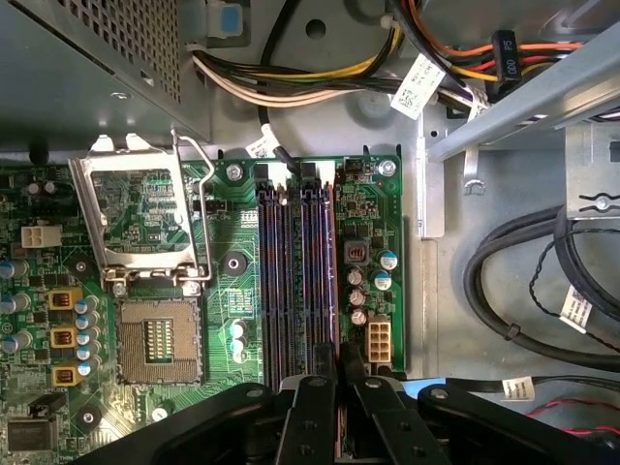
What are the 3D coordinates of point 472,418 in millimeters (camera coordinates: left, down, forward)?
(-40, 45, 94)

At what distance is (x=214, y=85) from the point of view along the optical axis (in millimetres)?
189

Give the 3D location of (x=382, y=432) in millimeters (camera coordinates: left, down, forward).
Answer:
(-16, 43, 84)

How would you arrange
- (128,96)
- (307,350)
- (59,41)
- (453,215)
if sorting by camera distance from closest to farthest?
(59,41) → (128,96) → (307,350) → (453,215)

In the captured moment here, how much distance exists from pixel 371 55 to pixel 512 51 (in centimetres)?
6.4

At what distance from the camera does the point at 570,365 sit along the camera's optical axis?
0.632 ft

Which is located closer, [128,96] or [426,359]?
[128,96]

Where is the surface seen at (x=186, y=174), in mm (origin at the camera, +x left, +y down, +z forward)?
(58, -29, 180)

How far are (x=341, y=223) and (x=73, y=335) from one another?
0.137 metres

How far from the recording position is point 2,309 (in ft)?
0.583

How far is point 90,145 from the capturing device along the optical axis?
7.28 inches

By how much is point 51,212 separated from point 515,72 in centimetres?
21.6

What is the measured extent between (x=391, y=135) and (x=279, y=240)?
77mm

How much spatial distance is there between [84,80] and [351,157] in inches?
4.39

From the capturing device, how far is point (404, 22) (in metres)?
0.133

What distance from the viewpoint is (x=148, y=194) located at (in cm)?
18.3

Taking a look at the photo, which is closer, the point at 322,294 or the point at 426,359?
the point at 322,294

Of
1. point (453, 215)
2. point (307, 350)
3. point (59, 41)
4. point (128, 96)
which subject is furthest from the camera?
point (453, 215)

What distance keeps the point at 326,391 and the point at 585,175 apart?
0.389ft

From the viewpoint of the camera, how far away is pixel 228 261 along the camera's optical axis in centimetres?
18.3

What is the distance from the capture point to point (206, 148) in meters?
0.191

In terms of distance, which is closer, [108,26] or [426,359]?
[108,26]

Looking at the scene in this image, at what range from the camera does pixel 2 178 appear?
0.184m
